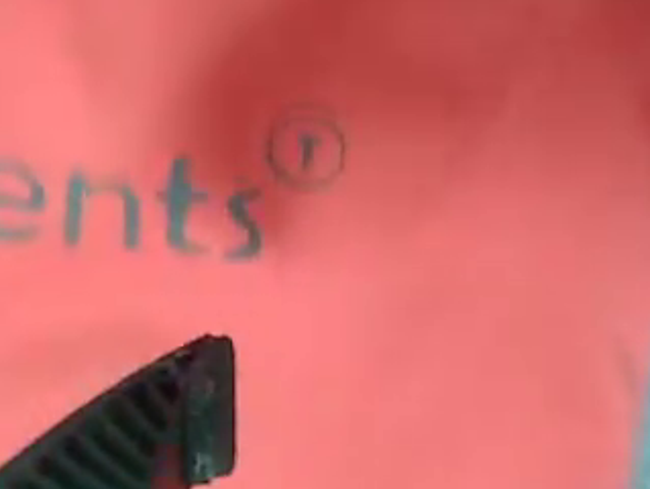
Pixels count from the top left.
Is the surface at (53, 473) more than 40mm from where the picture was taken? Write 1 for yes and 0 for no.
1
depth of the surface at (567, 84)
Roughly 154mm.
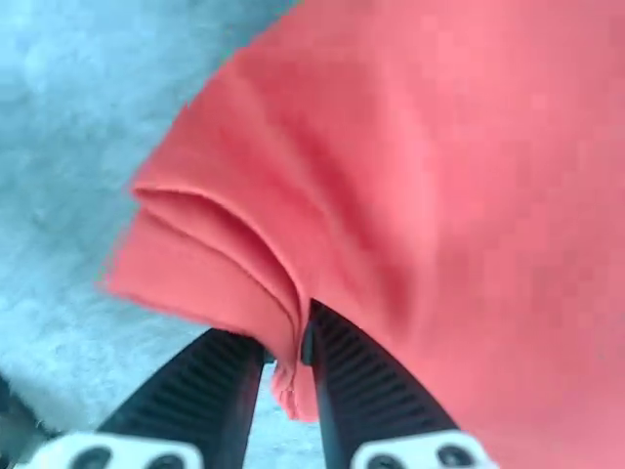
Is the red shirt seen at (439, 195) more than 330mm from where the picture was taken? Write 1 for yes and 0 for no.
0
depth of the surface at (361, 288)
Roughly 157mm.
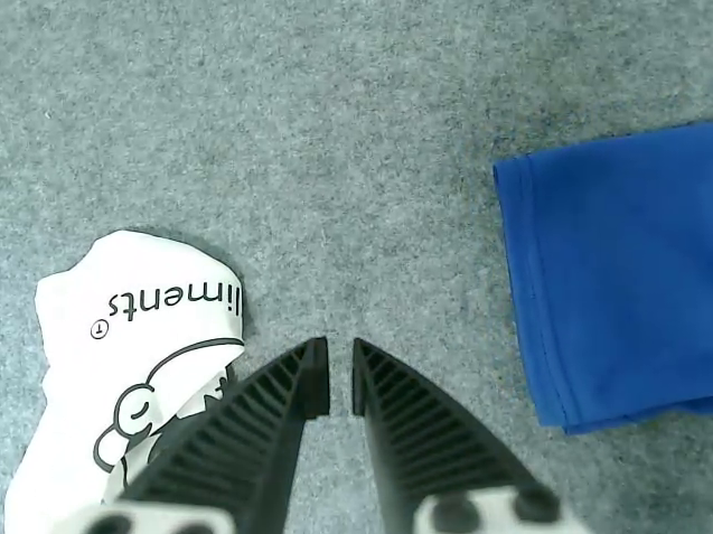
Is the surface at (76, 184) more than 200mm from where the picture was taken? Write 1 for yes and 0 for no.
1
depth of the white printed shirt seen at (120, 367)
Roughly 277mm.
